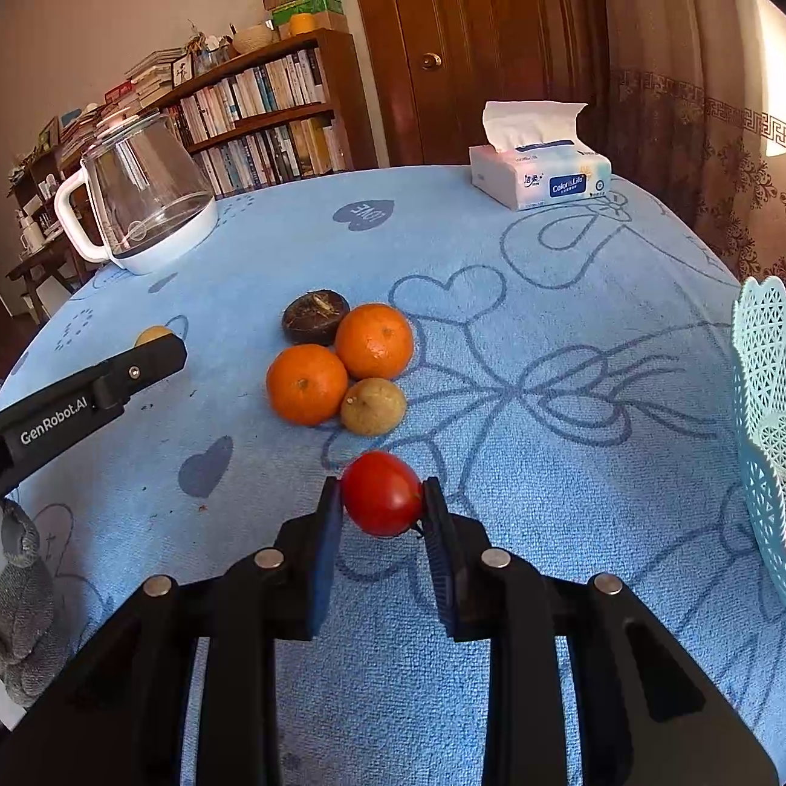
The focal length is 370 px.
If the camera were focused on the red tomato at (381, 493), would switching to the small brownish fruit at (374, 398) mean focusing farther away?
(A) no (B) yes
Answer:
B
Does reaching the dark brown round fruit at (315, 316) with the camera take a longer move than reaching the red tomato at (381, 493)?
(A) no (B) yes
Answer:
B
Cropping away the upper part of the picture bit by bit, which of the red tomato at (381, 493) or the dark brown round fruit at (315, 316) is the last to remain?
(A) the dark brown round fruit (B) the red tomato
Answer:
B
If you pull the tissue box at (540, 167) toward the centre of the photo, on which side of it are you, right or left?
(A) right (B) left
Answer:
B
